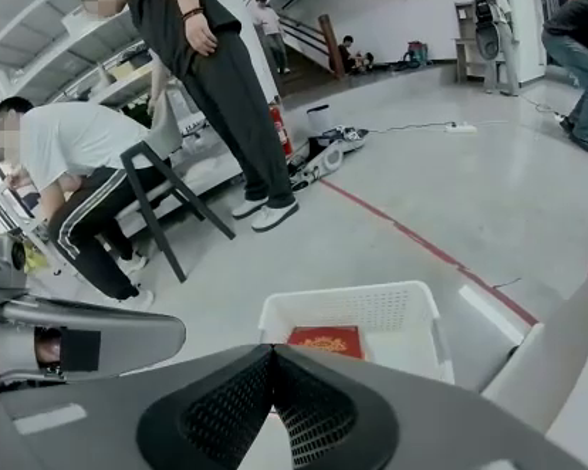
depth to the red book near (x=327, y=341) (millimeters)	452
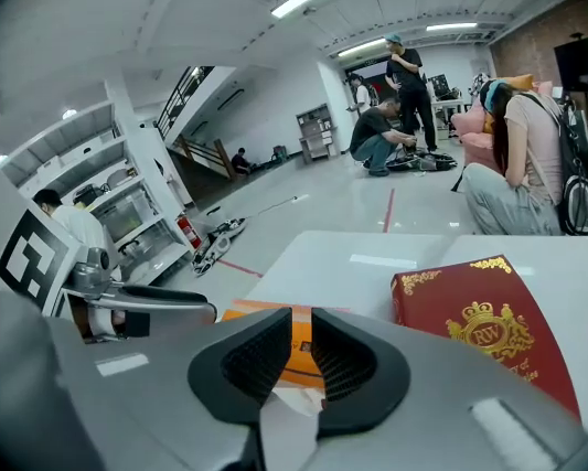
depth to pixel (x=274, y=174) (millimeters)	3194
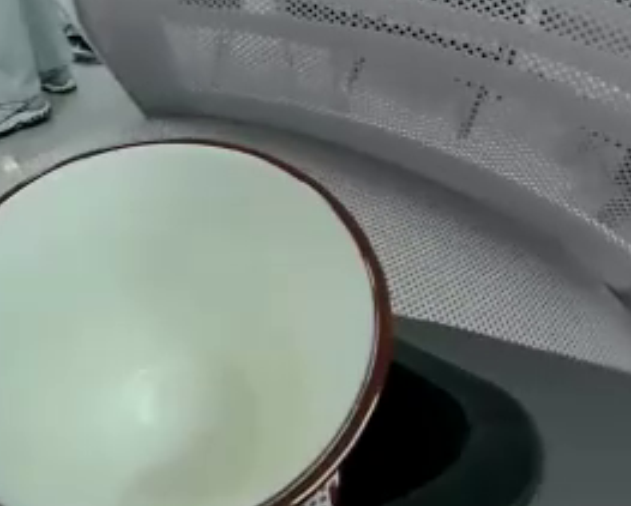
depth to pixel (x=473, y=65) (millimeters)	174
